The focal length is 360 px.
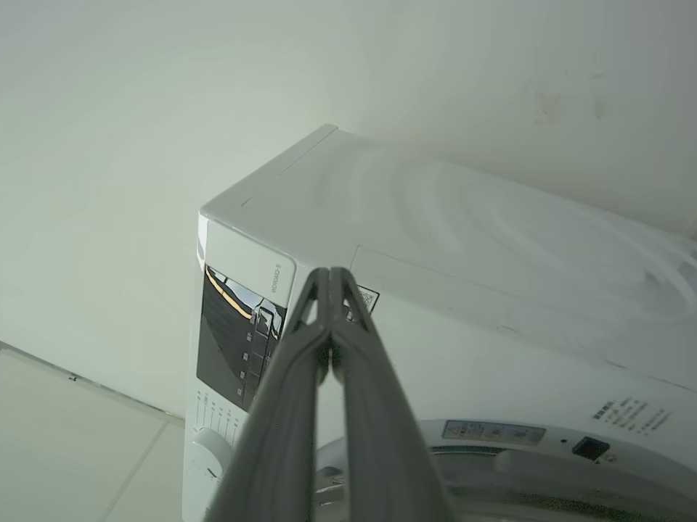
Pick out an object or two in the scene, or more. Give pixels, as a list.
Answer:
- wall [82, 145]
- control panel [234, 341]

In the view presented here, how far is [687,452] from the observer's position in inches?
11.00

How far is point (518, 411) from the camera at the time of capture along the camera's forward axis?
11.26 inches

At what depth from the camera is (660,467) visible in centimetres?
28.6

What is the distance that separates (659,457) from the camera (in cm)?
28.6

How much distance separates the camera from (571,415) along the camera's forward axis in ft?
0.91
